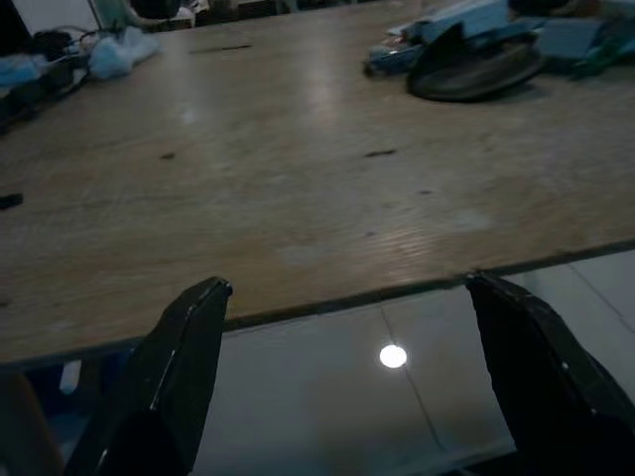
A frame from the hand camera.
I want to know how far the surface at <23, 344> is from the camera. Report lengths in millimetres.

184 millimetres

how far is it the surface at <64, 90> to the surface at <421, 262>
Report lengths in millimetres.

487 millimetres

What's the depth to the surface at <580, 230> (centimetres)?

20.9 centimetres

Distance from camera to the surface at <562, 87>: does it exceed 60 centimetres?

no

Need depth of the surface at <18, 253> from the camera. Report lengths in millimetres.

237 millimetres

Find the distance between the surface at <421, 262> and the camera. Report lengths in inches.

7.9 inches

